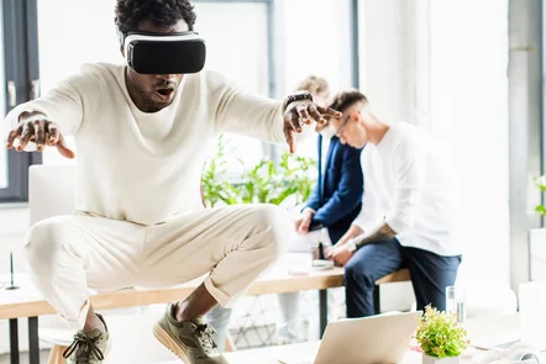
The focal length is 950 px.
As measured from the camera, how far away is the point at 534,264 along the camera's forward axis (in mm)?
5132

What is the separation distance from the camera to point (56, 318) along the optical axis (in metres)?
4.09

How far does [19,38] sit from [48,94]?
9.60 ft

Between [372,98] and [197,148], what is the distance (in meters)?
3.30

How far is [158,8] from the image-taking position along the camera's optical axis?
104 inches

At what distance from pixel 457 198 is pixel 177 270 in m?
2.93

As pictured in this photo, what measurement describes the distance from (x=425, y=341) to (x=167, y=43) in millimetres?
1068

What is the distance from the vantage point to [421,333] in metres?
2.63

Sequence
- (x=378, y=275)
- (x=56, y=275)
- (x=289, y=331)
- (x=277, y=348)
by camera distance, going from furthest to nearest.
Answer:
(x=289, y=331) → (x=378, y=275) → (x=277, y=348) → (x=56, y=275)

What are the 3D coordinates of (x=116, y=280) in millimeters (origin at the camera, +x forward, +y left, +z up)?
(2799, 462, -292)

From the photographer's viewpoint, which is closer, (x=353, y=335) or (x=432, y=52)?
(x=353, y=335)

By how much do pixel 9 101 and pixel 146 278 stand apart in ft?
9.37

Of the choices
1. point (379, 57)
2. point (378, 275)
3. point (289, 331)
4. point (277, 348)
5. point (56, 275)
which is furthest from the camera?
point (379, 57)

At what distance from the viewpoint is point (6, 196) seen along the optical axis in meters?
5.41

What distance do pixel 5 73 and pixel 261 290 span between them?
2372mm

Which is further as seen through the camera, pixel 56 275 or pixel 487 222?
pixel 487 222

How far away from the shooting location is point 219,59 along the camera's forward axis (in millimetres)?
5847

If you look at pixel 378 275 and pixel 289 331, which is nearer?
pixel 378 275

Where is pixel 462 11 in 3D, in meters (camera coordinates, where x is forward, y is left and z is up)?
(5.41, -1.08, 0.97)

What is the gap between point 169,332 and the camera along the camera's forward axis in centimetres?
283

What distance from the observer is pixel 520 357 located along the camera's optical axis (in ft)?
8.82

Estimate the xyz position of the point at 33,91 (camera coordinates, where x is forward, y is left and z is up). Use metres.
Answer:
(5.38, 1.37, 0.52)

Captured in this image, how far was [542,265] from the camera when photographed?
5062 mm
